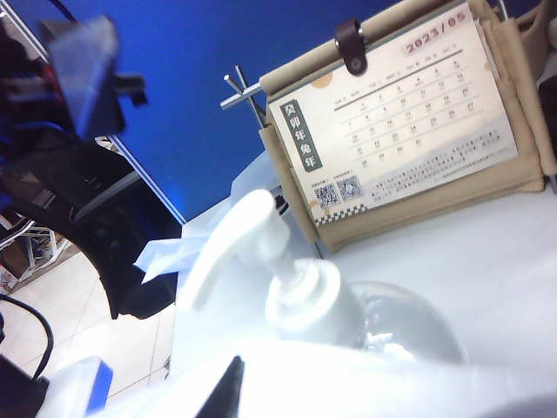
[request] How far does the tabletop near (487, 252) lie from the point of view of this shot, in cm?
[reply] about 26.8 centimeters
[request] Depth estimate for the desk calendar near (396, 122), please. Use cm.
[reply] about 29.9 centimeters
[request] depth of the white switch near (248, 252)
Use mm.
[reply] about 117 millimeters
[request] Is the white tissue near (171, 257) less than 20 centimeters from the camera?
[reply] no
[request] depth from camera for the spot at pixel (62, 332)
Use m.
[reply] about 2.000 meters
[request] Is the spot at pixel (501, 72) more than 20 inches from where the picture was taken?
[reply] no
